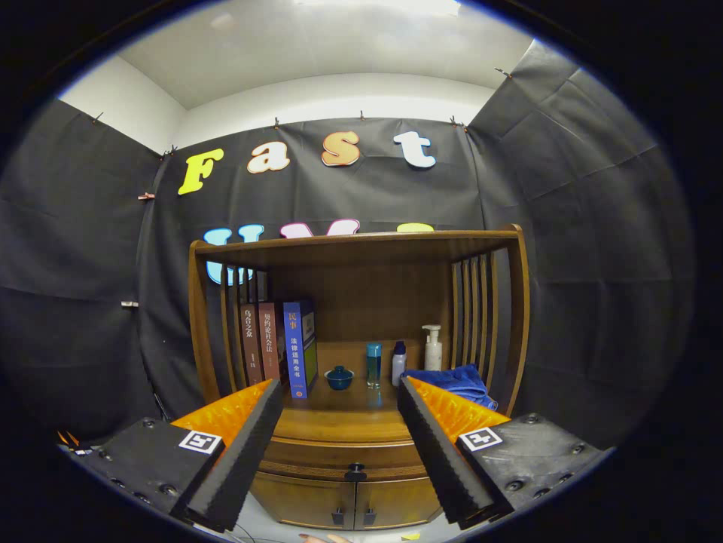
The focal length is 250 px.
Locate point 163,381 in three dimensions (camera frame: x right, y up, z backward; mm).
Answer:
(-1044, -668, -856)

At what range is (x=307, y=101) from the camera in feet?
3.817

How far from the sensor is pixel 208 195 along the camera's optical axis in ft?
3.282

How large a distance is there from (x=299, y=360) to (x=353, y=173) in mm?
903

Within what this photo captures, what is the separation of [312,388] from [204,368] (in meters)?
0.305

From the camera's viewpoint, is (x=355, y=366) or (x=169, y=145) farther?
(x=169, y=145)

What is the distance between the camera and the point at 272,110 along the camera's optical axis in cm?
114.6

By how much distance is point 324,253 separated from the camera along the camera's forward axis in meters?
0.436

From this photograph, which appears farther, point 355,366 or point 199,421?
point 355,366

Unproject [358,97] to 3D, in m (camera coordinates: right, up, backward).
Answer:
(0.016, 1.255, -1.173)

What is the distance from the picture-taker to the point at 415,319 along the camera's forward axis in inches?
25.77

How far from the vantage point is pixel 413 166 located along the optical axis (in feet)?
3.416

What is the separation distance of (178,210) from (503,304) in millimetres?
1605

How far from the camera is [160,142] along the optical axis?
1.034 metres

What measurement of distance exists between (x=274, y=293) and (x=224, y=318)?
0.858 ft

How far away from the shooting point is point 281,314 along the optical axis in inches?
20.42

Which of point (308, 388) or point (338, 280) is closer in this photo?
point (308, 388)

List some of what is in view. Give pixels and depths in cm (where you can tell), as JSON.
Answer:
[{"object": "white bottle", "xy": [399, 361], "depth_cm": 55.1}, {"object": "small blue lidded bowl", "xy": [339, 378], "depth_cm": 52.6}, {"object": "folded blue cloth", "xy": [456, 381], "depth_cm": 40.7}, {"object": "countertop", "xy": [343, 421], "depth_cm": 38.3}, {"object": "pump bottle", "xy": [432, 349], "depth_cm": 55.4}, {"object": "wooden cabinet", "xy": [357, 260]}]
